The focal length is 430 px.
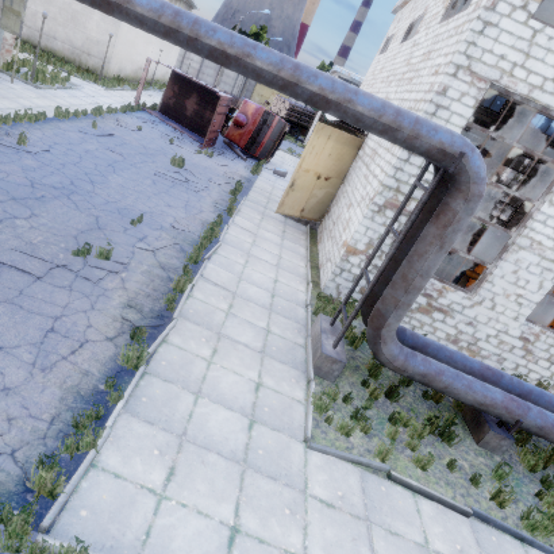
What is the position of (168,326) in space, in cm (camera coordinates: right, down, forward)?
(-216, 96, 831)

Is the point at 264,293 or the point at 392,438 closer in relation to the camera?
the point at 392,438

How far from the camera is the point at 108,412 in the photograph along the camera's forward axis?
6.12 meters

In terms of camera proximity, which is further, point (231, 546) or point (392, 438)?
point (392, 438)

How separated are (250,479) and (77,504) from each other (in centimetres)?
244

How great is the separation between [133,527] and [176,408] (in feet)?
6.64

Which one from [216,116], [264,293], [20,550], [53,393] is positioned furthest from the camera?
[216,116]

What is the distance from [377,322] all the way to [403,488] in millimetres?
2965

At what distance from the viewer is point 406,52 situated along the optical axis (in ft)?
58.1

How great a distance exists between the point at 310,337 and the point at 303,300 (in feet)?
7.00

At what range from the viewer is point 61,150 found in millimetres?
14427

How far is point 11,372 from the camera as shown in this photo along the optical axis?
589cm

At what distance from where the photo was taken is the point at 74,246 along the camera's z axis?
31.2 ft

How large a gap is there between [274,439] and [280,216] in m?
13.0

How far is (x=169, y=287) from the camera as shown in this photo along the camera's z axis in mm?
9851

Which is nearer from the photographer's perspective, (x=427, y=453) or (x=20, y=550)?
(x=20, y=550)

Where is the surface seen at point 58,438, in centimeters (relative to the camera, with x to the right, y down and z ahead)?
(-283, 208, 537)

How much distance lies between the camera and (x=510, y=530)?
7918mm

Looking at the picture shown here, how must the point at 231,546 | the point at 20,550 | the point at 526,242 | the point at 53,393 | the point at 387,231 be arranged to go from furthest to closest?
the point at 526,242 → the point at 387,231 → the point at 53,393 → the point at 231,546 → the point at 20,550

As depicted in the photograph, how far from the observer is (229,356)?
28.3ft

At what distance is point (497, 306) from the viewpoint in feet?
44.2

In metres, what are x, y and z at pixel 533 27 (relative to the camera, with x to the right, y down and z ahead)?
(5.92, -5.86, 10.68)

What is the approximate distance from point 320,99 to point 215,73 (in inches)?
2380
